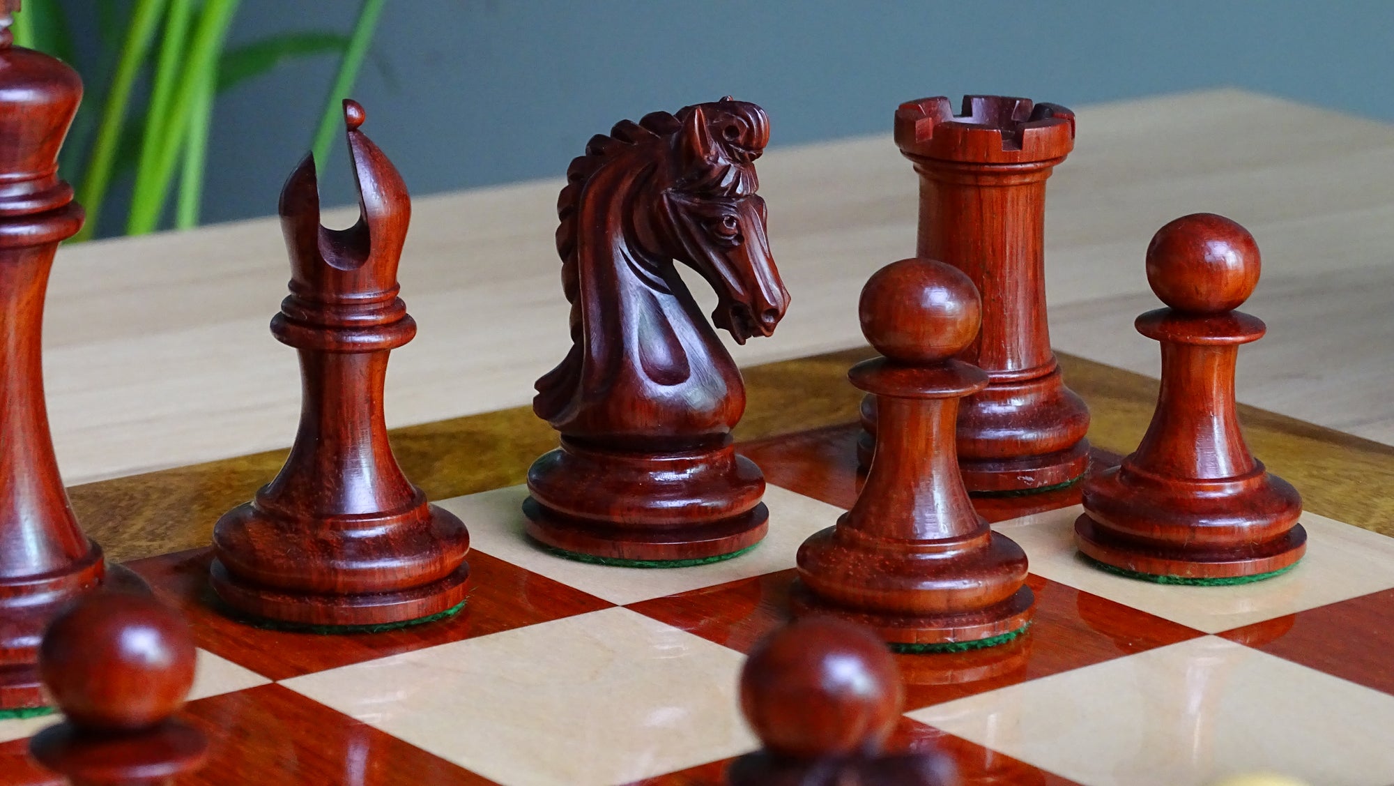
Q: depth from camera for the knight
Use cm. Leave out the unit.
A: 49.8
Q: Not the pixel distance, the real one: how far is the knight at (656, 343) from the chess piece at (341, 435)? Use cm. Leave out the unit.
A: 5.9
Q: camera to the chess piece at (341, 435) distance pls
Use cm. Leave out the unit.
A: 47.1
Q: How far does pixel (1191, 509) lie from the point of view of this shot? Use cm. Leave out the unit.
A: 49.2
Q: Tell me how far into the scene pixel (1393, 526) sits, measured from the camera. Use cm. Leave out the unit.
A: 52.3
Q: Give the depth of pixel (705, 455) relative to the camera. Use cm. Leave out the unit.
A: 50.1
